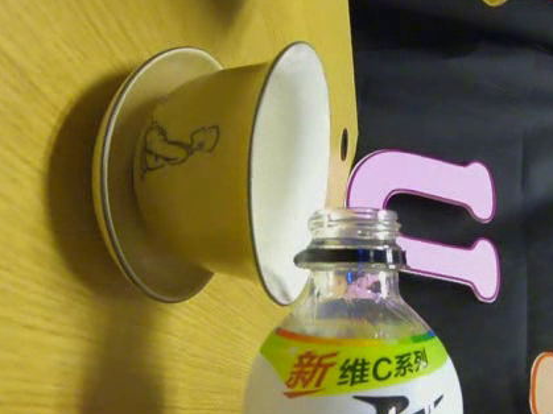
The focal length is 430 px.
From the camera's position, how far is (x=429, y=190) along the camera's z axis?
0.737 m

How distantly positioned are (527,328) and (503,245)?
175 millimetres

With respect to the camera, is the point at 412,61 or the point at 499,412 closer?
the point at 499,412

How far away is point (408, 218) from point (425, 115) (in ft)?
0.915

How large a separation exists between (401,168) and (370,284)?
2.369 ft

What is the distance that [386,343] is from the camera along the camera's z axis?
8.3 cm

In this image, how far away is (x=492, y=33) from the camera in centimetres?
79.9

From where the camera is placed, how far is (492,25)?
777 mm

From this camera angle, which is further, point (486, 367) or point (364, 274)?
point (486, 367)

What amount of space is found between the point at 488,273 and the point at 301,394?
25.35 inches

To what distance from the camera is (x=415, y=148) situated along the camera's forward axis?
0.810m

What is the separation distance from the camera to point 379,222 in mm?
101

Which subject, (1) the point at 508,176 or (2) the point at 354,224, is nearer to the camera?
(2) the point at 354,224

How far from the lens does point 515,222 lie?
2.189ft

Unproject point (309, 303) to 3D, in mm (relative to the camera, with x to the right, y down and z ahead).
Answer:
(8, 26, 98)

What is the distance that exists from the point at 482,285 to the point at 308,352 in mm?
620

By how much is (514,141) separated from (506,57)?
262 millimetres

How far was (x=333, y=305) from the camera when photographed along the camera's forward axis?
0.308ft

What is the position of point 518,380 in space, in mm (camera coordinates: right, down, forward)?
(353, 279, 491)

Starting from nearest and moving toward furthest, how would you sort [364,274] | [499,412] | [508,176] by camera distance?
1. [364,274]
2. [499,412]
3. [508,176]

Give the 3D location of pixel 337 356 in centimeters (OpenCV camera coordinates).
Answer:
(1.2, 3.5, 8.1)

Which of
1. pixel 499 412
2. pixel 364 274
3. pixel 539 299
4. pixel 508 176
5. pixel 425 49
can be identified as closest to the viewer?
pixel 364 274

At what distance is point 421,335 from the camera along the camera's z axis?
8.8cm
